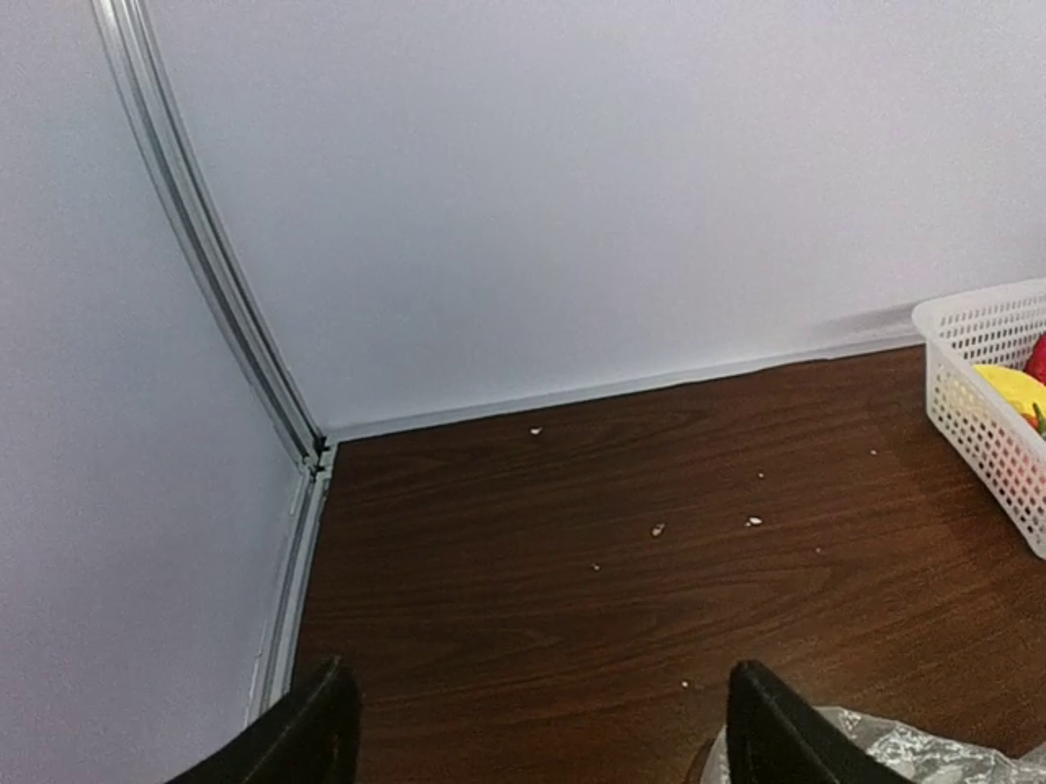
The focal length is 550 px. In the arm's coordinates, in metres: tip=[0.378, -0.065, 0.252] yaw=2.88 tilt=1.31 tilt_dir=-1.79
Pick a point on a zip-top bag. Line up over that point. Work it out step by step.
Zip-top bag: at (935, 757)
Going straight down, the gripper lands: below the image
Error right in the image ≈ 0.192 m
Error up in the image ≈ 0.002 m
Image right, in the arm's axes = (cos(yaw), sin(yaw)) = (cos(2.88), sin(2.88)) = (-0.966, 0.259)
Image up, in the arm's axes = (-sin(yaw), cos(yaw)) = (-0.259, -0.966)
Move = error right · image right + error up · image up = 0.192 · (-0.966, 0.259) + 0.002 · (-0.259, -0.966) = (-0.186, 0.048) m
New position = tip + move = (0.378, -0.065) + (-0.186, 0.048) = (0.192, -0.017) m
Length of the move = √((-0.186)² + 0.048²) = 0.192 m
Already lined up (within 0.02 m)? 0.192 ≥ 0.02, so no
